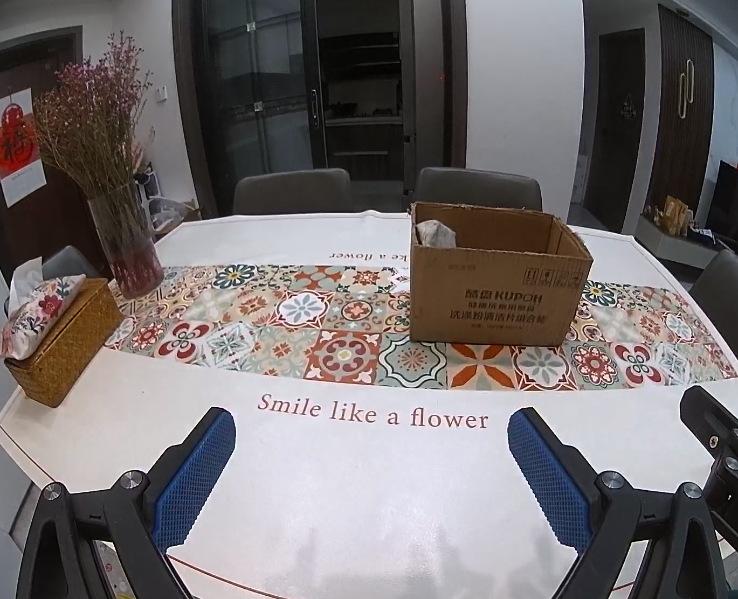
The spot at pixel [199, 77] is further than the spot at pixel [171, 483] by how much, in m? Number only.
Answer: 1.40
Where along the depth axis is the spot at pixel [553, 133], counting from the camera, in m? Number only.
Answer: 1.31
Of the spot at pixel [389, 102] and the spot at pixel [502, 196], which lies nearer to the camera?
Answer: spot at pixel [502, 196]
